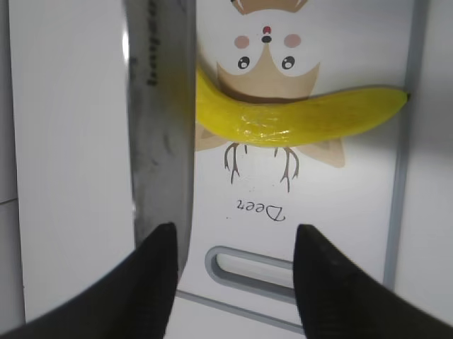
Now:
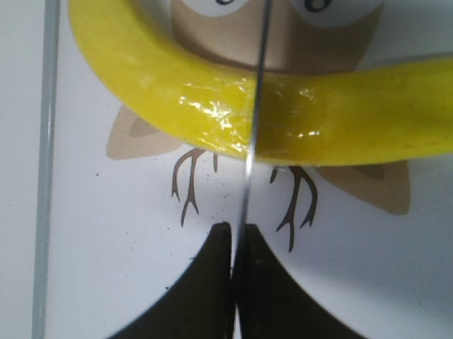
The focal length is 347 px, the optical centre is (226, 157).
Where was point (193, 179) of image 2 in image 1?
[235, 158]
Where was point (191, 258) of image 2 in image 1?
[238, 201]
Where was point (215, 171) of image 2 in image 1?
[246, 153]
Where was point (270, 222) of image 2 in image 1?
[276, 177]
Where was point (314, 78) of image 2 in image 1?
[282, 105]
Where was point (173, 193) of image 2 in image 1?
[225, 167]
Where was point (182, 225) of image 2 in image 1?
[231, 183]
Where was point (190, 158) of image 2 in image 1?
[232, 147]
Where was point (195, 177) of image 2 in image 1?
[236, 157]
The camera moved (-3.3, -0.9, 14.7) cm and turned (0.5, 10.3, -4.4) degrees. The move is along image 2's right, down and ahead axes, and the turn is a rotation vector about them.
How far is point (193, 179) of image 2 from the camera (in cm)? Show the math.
In image 1: (235, 158)
Lens distortion: small
Without the rotation = (235, 158) rotated by (-0.5, -10.3, 4.4) degrees = (172, 159)
Disparity in x = 172 − 193 = -21 px
Pixels from centre = 172 − 226 = -54 px
Depth = (focal length × move right − pixels from centre × move ahead) ÷ disparity = (347 × (-3.3) − (-54) × 14.7) ÷ (-21) = (-1145.1 − (-793.8)) ÷ (-21) = -351.3 ÷ (-21) = 16.7 cm
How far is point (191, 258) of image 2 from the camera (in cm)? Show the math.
In image 1: (238, 201)
Lens distortion: small
Without the rotation = (238, 201) rotated by (-0.5, -10.3, 4.4) degrees = (172, 203)
Disparity in y = 203 − 258 = -55 px
Pixels from centre = 203 − 157 = 46 px
Depth = (focal length × move down − pixels from centre × move ahead) ÷ disparity = (347 × (-0.9) − 46 × 14.7) ÷ (-55) = (-312.3 − 676.2) ÷ (-55) = -988.5 ÷ (-55) = 18.0 cm
